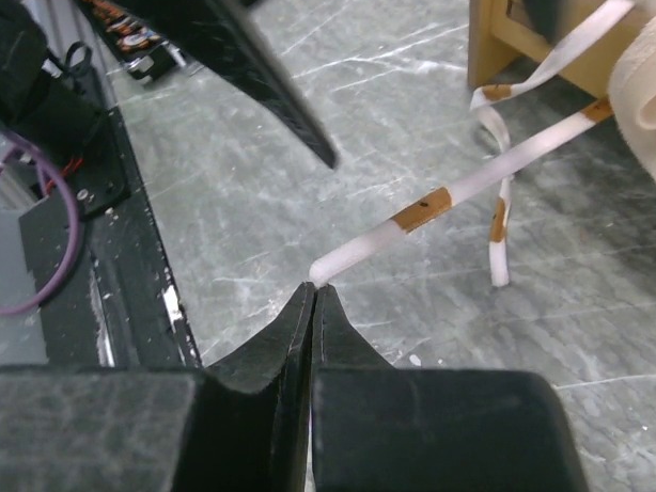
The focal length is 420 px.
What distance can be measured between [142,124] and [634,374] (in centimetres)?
43.8

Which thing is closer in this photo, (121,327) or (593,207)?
(593,207)

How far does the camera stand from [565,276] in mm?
257

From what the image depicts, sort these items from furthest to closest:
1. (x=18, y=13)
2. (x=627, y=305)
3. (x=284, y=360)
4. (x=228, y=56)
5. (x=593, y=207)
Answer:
(x=18, y=13) > (x=593, y=207) > (x=627, y=305) > (x=228, y=56) > (x=284, y=360)

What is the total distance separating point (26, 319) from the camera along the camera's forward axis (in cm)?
35.5

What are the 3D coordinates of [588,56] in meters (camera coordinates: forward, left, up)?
(0.229, -0.145, 0.106)

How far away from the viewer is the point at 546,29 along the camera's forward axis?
14.5 cm

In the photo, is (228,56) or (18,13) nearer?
(228,56)

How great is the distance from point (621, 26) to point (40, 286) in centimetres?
45.0

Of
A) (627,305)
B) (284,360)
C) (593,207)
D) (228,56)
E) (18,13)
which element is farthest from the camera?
(18,13)

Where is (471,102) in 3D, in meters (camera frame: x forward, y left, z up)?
(0.315, -0.109, 0.109)

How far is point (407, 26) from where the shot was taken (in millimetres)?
362

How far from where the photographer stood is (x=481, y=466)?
0.029m

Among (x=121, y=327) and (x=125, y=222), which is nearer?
(x=121, y=327)

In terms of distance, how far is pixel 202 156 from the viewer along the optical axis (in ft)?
1.225

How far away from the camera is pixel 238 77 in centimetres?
12.0

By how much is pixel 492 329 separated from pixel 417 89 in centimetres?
19.7

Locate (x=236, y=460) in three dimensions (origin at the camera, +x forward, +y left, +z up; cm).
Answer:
(4.7, 1.0, -2.4)

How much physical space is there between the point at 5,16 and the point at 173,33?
304mm

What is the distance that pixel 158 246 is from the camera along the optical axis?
0.349 m

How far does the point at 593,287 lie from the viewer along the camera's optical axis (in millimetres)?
250

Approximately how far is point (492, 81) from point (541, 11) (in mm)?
190

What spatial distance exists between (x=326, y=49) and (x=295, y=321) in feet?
1.104
